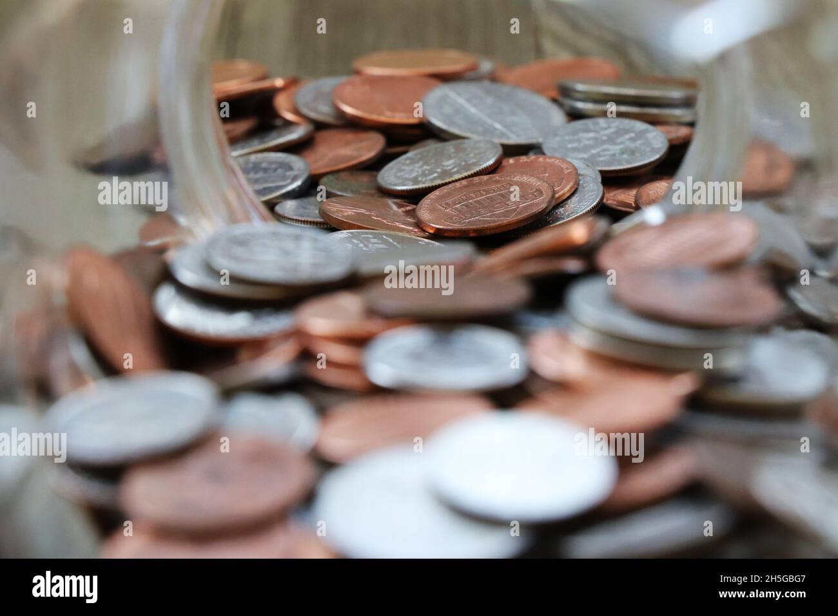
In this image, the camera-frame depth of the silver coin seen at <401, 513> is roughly 0.125 m.
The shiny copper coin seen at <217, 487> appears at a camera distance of 0.124 m.
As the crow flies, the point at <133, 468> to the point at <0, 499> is 0.017 m.
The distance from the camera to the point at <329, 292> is 0.157 m.
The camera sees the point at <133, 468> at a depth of 0.127 m.
